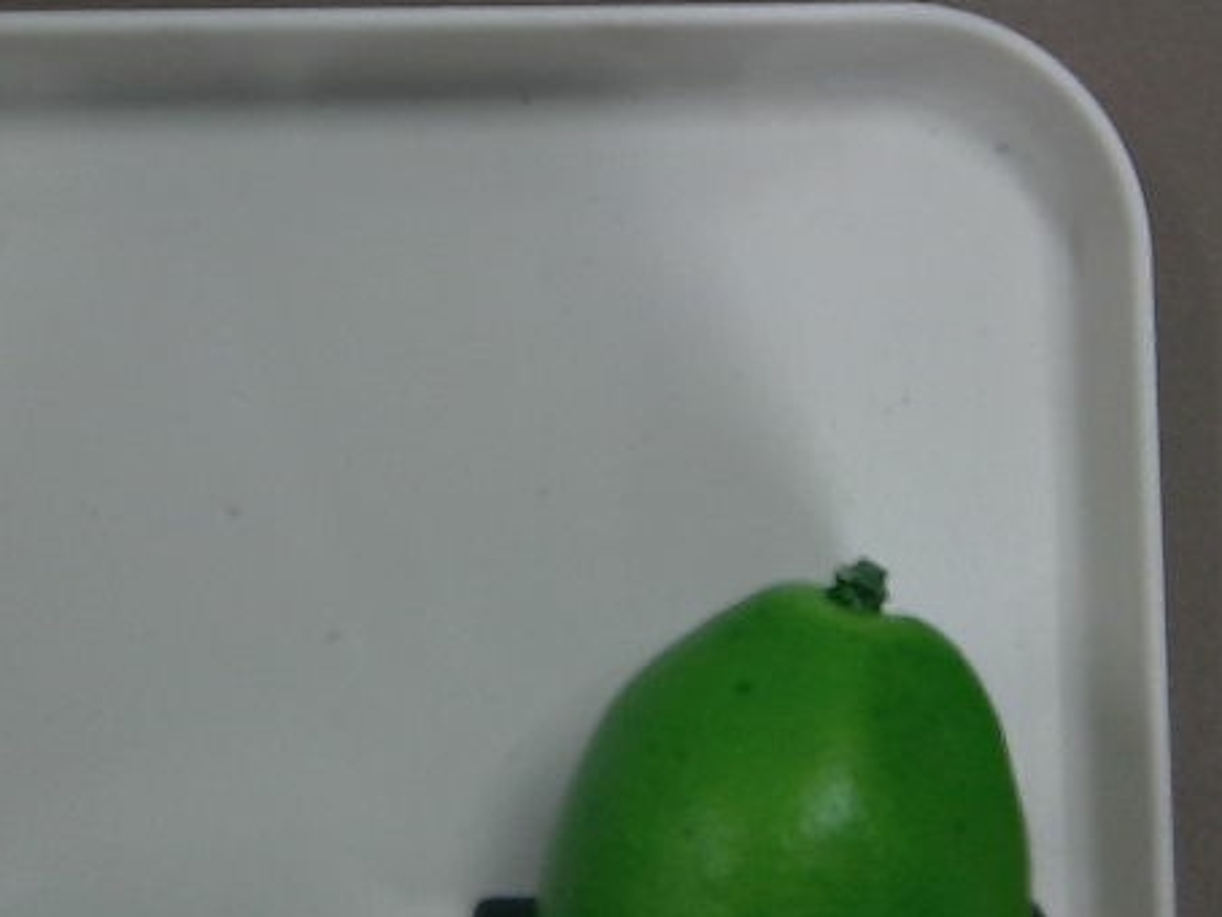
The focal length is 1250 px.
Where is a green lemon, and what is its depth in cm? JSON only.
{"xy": [799, 770], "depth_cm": 13.2}
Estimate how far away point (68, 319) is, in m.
0.16
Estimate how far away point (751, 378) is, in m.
0.17
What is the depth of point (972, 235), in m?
0.18
